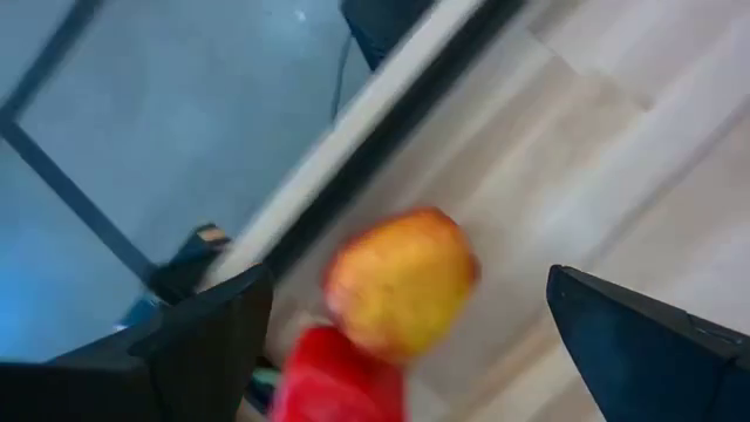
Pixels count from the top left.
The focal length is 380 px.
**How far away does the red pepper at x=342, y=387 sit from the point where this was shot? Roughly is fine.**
Depth: 20 cm.

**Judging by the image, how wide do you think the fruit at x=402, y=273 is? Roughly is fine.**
Maybe 8 cm.

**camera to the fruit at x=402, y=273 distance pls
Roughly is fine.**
I'd say 18 cm.

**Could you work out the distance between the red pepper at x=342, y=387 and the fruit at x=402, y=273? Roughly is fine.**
Best guess: 7 cm.

